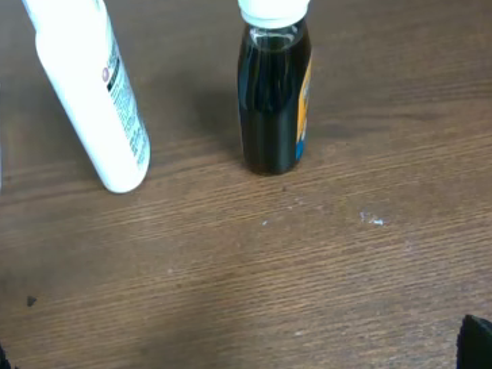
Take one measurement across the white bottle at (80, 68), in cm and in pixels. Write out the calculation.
Actual size: about 3.3 cm
Edges: (50, 79), (119, 56)
Apparent size = sqrt((119 - 50)^2 + (79 - 56)^2) = 73 px
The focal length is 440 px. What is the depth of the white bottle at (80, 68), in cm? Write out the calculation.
Depth = focal length * actual size / apparent size = 440 * 3.3 / 73 = 19.9 cm
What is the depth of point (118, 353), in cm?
20.2
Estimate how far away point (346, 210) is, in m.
0.232
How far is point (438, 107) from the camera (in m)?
0.267
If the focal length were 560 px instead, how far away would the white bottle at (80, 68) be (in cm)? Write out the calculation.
Depth = focal length * actual size / apparent size = 560 * 3.3 / 73 = 25.3 cm
